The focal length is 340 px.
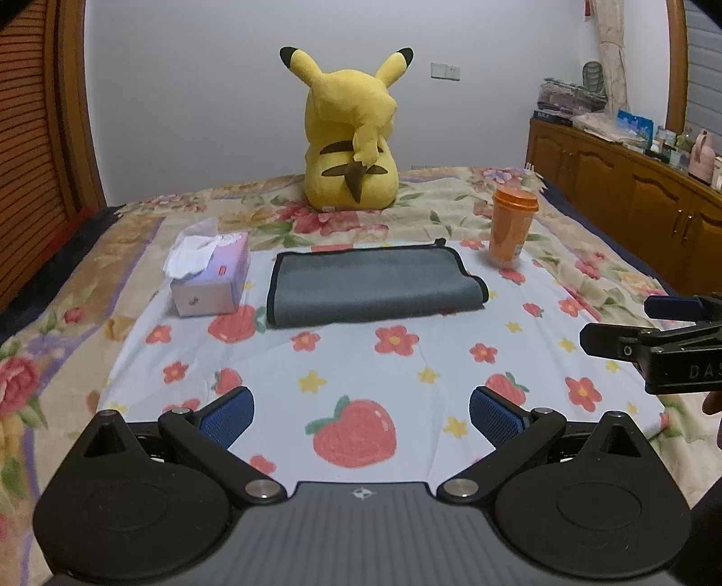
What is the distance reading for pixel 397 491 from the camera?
0.060 m

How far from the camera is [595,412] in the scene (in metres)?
0.306

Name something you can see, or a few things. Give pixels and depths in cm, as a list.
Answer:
- orange lidded cup (511, 226): 50.8 cm
- grey towel (373, 286): 47.4 cm
- yellow Pikachu plush (351, 140): 70.9 cm
- tissue box (210, 280): 40.7 cm
- wooden cabinet (632, 189): 104.1 cm
- white flowered sheet (361, 374): 36.0 cm

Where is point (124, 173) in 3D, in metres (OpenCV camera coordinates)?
(-1.363, -0.789, 1.416)

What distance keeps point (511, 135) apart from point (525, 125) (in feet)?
0.409

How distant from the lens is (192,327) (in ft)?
1.354

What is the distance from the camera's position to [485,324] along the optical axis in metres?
0.434

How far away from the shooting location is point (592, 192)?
1314 millimetres

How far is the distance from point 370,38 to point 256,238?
1386 millimetres

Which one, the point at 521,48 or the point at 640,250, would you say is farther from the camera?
the point at 521,48

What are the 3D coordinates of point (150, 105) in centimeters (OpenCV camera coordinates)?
(-112.1, -108.6, 123.5)

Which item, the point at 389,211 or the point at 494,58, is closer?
the point at 389,211

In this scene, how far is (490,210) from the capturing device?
2.736 ft

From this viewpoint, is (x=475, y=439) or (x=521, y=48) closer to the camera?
(x=475, y=439)

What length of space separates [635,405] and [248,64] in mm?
1883

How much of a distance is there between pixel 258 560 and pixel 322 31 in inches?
73.36

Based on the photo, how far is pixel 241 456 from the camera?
271 mm

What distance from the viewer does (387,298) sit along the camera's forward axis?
439 mm
